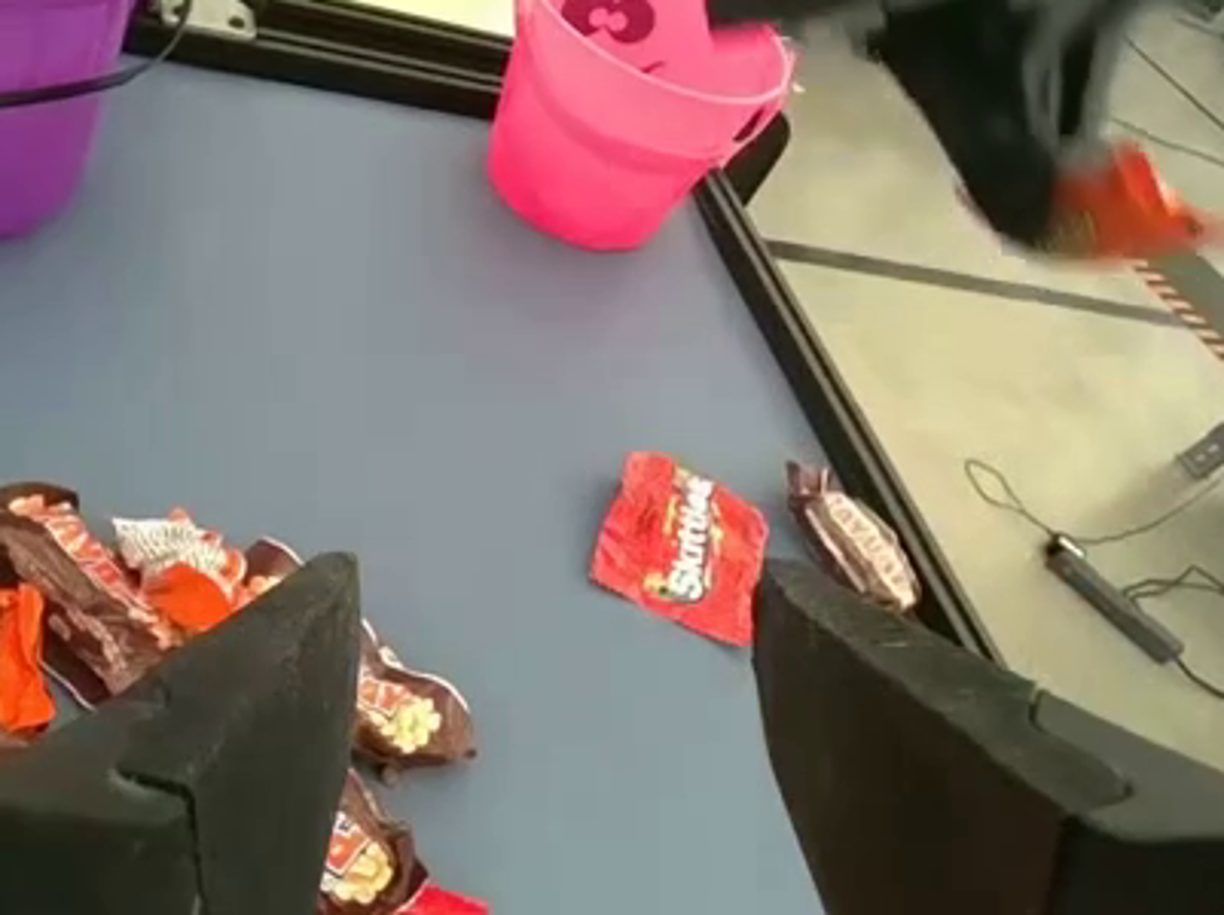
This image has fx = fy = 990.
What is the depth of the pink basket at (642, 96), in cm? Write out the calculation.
True size ≈ 12.2 cm
Edges: (517, 11), (700, 172)
Size in pixels = √((700 − 517)² + (172 − 11)²) = 244 px
Distance from the camera = focal length × true size ÷ size in pixels = 990 × 12.2 ÷ 244 = 49.5 cm
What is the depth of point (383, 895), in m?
0.273
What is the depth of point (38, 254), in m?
0.406
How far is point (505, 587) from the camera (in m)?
0.384
